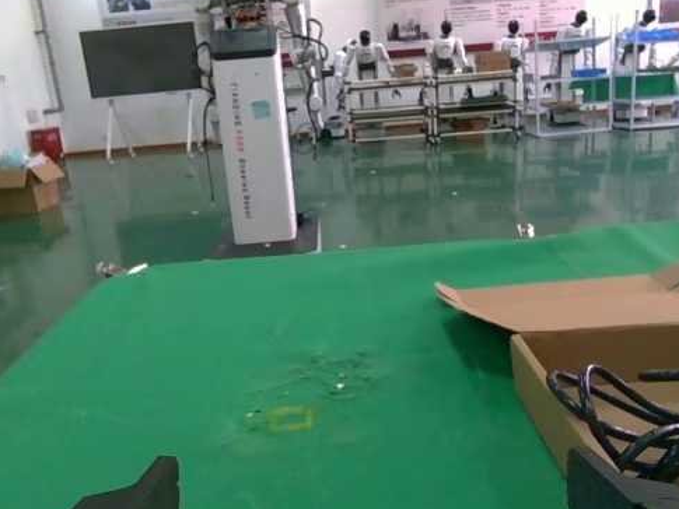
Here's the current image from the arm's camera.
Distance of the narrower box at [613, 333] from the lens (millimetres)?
Around 505 millimetres
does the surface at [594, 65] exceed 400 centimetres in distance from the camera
Yes
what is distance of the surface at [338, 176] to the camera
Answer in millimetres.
Around 4664 millimetres
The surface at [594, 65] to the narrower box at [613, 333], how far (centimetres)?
Around 624.6 centimetres
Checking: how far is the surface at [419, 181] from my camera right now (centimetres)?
Around 436.4 centimetres
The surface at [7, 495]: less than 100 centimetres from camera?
Yes
